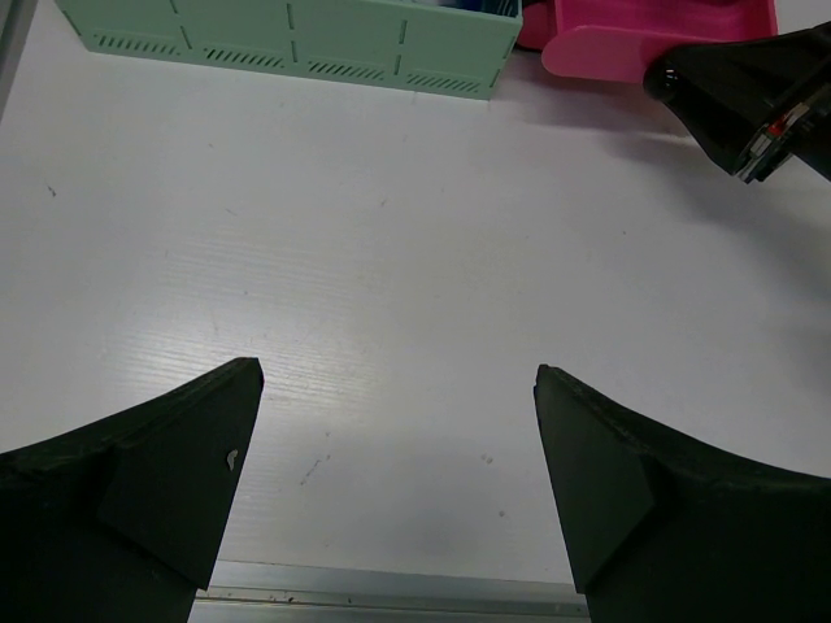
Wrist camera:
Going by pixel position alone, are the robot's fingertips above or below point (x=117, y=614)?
The robot's fingertips appear above point (x=117, y=614) in the camera image.

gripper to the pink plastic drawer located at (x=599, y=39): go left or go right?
Looks like right.

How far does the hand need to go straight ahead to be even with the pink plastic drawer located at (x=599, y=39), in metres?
0.279 m ahead.

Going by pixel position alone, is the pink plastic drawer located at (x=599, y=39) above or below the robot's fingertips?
In the image, the pink plastic drawer located at (x=599, y=39) is above the robot's fingertips.

